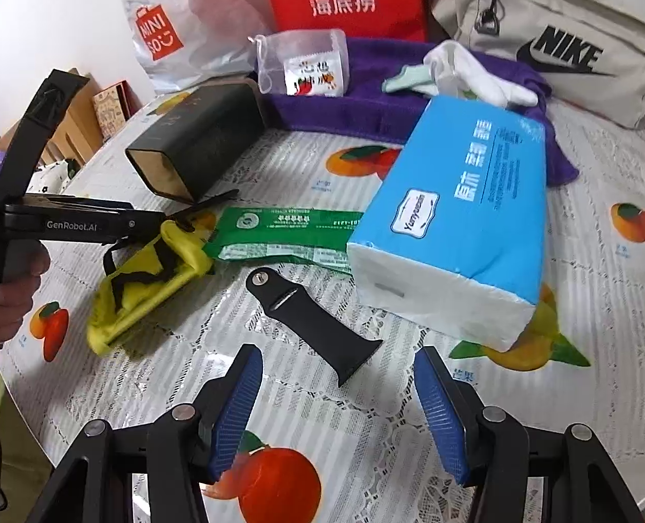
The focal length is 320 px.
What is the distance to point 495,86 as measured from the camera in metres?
0.191

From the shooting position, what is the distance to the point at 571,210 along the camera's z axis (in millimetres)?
187

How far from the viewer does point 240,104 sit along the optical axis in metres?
0.260

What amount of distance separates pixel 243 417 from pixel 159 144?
222mm

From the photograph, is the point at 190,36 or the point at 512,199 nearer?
the point at 512,199

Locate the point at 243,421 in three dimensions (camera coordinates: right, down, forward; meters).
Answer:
(-0.025, 0.050, 0.089)

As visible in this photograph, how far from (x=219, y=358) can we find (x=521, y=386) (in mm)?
169

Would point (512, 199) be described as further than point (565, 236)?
No

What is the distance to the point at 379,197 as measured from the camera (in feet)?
0.480

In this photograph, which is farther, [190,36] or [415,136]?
[190,36]

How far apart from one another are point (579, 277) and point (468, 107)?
0.136m

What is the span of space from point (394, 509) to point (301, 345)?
0.330 feet

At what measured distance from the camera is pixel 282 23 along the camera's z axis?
394mm

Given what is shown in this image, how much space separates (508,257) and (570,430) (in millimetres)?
76

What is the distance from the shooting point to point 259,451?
0.138m

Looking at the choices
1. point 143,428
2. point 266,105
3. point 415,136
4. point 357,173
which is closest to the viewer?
point 143,428

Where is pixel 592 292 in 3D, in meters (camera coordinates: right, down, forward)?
(0.174, 0.018, 0.148)

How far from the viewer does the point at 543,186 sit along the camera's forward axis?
0.133m

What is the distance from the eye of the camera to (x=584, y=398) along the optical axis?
11.5 centimetres

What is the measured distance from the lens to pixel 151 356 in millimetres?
180

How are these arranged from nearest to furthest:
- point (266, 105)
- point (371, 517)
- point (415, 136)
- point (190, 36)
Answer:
point (371, 517) < point (415, 136) < point (266, 105) < point (190, 36)

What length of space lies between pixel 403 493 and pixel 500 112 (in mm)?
232

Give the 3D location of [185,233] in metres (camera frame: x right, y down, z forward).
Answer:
(-0.097, -0.020, 0.209)
